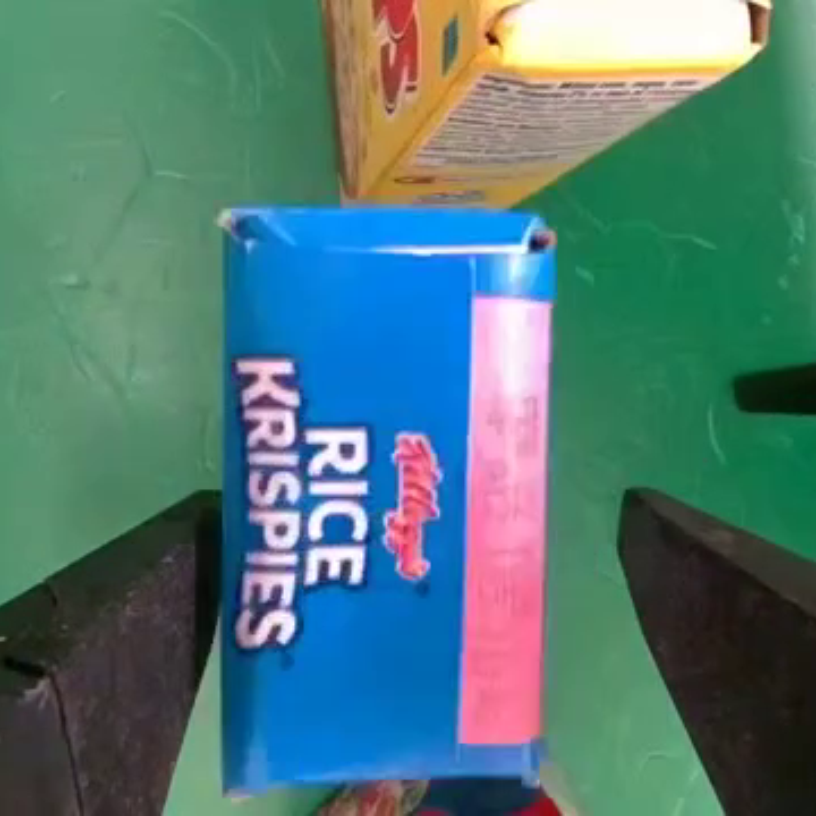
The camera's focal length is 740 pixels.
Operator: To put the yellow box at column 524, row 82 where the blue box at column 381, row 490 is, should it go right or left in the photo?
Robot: left
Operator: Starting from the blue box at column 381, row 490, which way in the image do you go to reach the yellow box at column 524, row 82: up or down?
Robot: up
